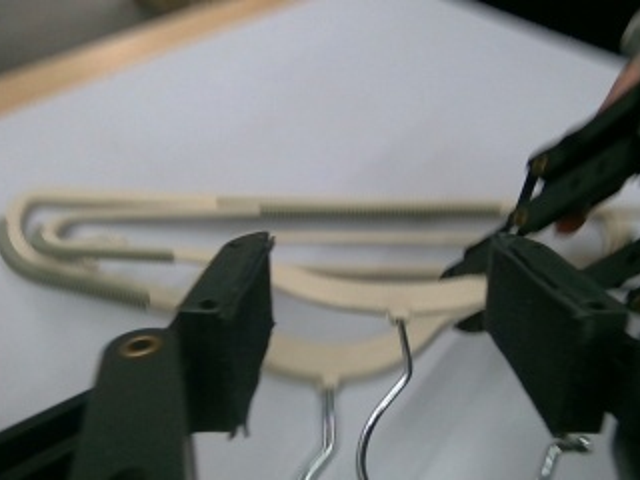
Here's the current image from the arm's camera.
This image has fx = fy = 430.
| farther from viewpoint the point at column 359, row 27 vs the point at column 271, row 219 | the point at column 359, row 27 |
| the point at column 237, row 95 distance from viewpoint | 38.4 cm |
| farther-by the point at column 445, row 241 vs the point at column 511, row 285 | 20.2 cm |
